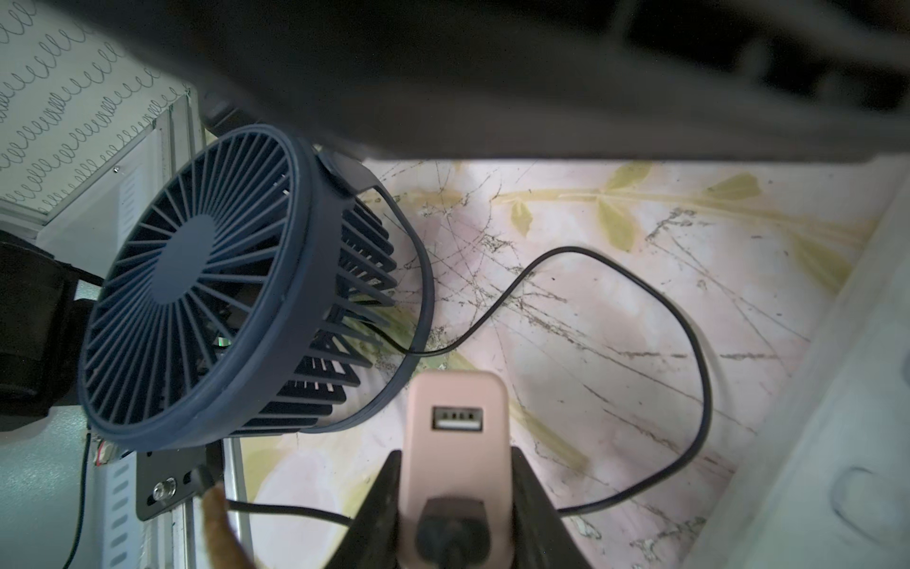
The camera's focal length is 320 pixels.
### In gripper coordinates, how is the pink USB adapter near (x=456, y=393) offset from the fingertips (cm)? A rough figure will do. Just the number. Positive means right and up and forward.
[+0, +3, +0]

